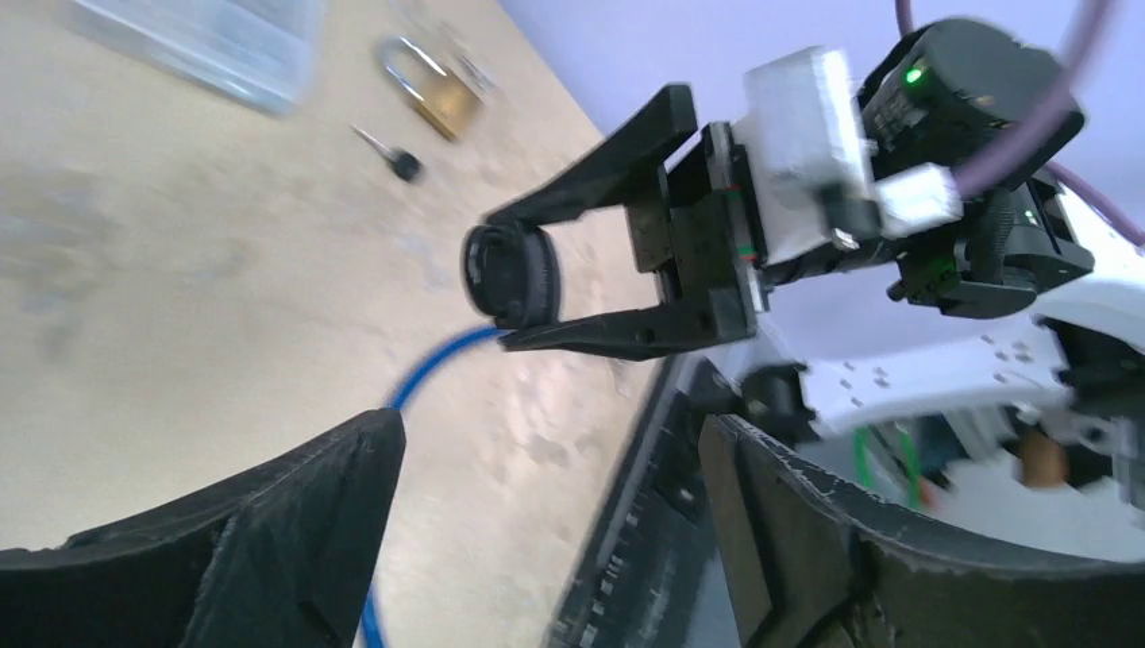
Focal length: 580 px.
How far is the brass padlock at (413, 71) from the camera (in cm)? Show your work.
Actual size ≈ 10.6 cm
Edge pixels: (381, 42), (469, 123)
Apparent size = sqrt((469 - 381)^2 + (123 - 42)^2) = 120 px
Depth = focal length * actual size / apparent size = 580 * 10.6 / 120 = 51.2 cm
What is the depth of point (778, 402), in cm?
55.2
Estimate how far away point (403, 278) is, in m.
0.468
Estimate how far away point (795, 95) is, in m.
0.178
